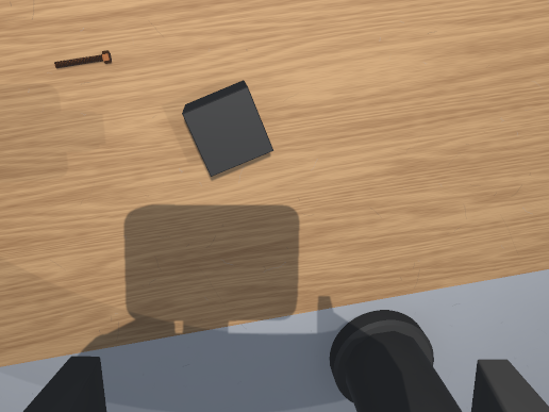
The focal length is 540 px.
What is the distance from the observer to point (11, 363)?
450 millimetres

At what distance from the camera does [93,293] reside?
17.25 inches

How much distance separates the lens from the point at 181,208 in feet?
1.39

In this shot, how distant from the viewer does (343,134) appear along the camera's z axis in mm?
420

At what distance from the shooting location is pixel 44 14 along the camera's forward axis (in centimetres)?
36.9

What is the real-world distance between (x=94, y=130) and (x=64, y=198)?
5.9cm

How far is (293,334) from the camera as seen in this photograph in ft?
1.55

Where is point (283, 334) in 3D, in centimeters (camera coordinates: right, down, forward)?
(0.8, 11.2, 47.0)

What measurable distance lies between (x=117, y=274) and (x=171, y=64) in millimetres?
172

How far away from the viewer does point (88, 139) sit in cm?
39.9

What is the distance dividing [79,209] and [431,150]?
28.1cm

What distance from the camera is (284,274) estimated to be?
452 mm

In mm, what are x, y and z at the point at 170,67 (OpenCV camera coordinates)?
(-75, -101, 390)

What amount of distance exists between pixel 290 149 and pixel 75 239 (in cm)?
18.3

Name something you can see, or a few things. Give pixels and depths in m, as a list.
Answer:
- block [227,128]: 0.361 m
- bolt [86,60]: 0.376 m
